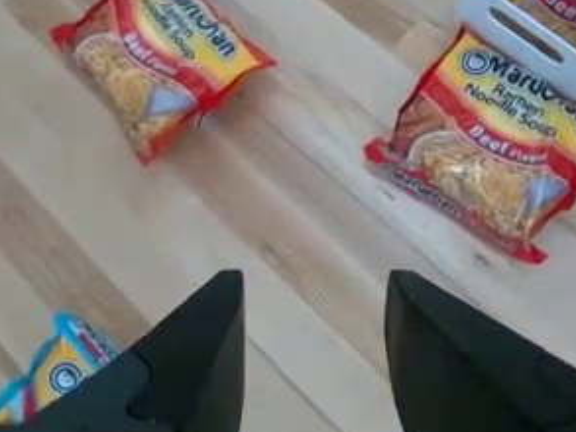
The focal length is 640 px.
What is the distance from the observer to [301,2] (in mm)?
492

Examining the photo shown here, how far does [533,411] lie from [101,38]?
0.459 meters

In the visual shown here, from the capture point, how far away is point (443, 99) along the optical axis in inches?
17.07

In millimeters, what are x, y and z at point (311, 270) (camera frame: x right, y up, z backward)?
(16, -37, -447)

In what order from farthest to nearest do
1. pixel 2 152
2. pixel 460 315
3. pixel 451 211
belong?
1. pixel 2 152
2. pixel 451 211
3. pixel 460 315

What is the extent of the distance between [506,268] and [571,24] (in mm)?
164

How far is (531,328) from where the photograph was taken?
1.384ft

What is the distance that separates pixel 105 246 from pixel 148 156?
2.99 inches

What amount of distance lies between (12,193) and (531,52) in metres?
0.390

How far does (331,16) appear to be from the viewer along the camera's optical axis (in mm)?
487

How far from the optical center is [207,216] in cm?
46.4

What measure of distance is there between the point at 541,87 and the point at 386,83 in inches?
4.19

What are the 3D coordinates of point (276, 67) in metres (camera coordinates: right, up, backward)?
(-0.009, 0.114, -0.483)

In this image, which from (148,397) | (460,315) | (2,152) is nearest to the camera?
(148,397)

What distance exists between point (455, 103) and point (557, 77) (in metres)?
0.066

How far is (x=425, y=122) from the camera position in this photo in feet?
1.412

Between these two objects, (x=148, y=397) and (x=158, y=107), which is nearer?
(x=148, y=397)

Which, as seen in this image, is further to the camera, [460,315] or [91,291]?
[91,291]

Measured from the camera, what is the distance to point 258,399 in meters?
0.432

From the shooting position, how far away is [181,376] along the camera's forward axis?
0.068m

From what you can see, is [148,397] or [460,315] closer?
[148,397]

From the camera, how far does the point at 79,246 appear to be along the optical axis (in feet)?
1.543

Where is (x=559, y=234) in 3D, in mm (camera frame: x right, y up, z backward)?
(181, -12, -433)
